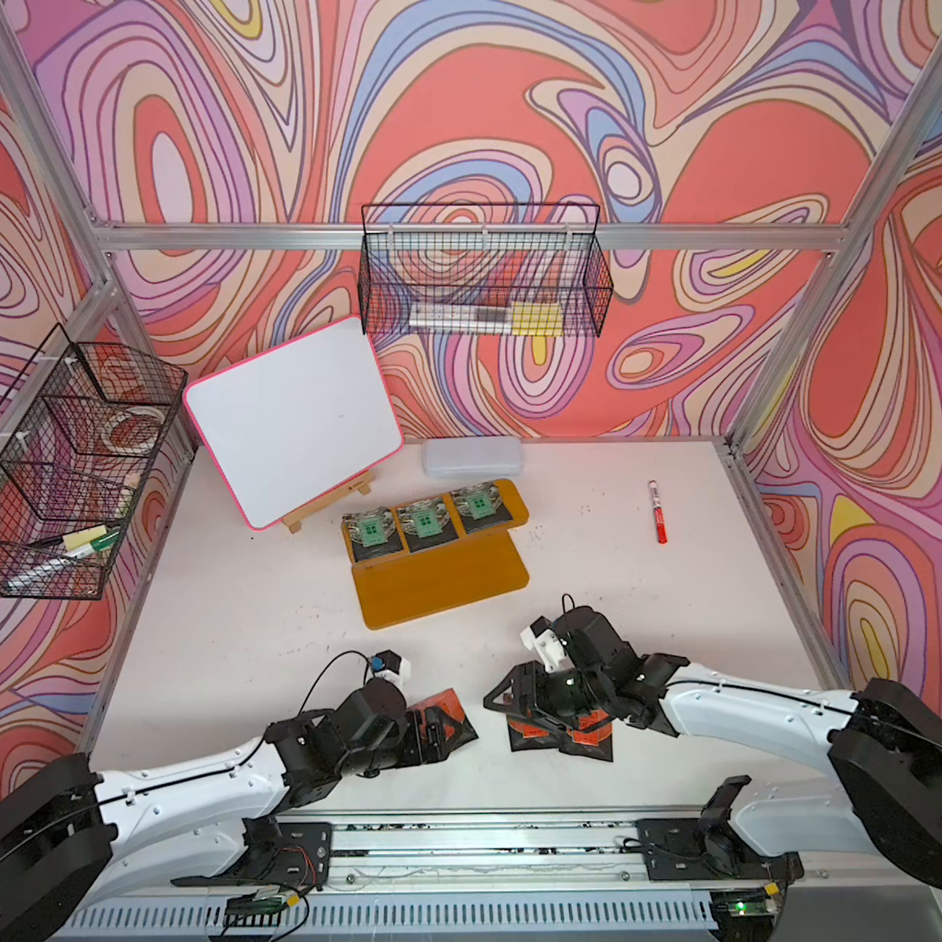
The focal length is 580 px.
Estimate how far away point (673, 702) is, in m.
0.595
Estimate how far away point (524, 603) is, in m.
0.986
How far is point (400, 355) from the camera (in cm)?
110.3
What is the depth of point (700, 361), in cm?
112.3
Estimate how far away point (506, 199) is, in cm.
90.0
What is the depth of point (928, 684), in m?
0.794
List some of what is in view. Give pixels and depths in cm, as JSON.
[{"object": "yellow wooden two-tier shelf", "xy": [408, 576], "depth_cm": 101.6}, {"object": "yellow sticky notes block", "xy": [534, 313], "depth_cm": 92.2}, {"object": "white plastic pencil case", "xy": [444, 457], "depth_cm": 120.1}, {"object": "wooden whiteboard easel stand", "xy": [293, 521], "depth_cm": 103.7}, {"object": "tape roll in basket", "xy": [125, 431], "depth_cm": 88.9}, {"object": "pink framed whiteboard", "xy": [330, 416], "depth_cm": 104.5}]
